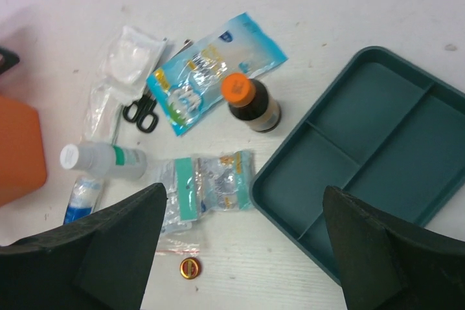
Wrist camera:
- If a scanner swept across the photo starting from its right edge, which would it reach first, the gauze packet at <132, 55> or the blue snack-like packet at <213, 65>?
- The blue snack-like packet
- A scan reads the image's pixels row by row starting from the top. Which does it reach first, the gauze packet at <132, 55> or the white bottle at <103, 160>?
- The gauze packet
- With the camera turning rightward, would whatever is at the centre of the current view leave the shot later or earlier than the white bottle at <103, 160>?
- Later
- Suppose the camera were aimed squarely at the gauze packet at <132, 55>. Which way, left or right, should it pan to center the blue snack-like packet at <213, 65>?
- Right
